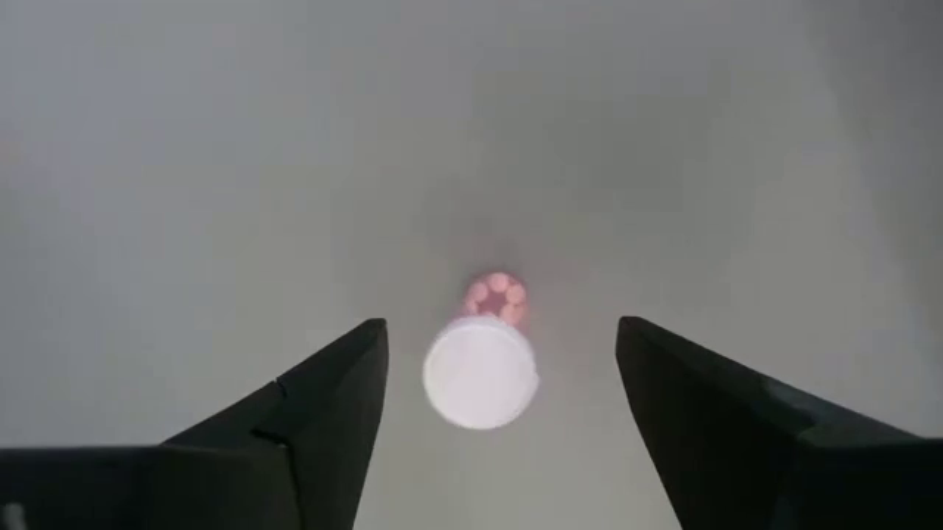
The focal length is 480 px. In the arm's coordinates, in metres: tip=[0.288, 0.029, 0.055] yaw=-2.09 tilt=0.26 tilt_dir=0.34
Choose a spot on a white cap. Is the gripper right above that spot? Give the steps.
White cap: at (479, 370)
Going straight down, the gripper lands at: (517, 346)
Gap right in the image ≈ -0.008 m
Gap up in the image ≈ -0.004 m
Image right, in the arm's axes = (cos(yaw), sin(yaw)) = (cos(-2.09), sin(-2.09)) = (-0.496, -0.868)
Image up, in the arm's axes = (-sin(yaw), cos(yaw)) = (0.868, -0.496)
Move = gap right · image right + gap up · image up = -0.008 · (-0.496, -0.868) + (-0.004) · (0.868, -0.496) = (0.000, 0.009) m
Target = tip + move = (0.288, 0.029) + (0.000, 0.009) = (0.288, 0.038) m
Distance to move = √(0.000² + 0.009²) = 0.009 m
Lined up (within 0.02 m)? 0.009 < 0.02, so yes
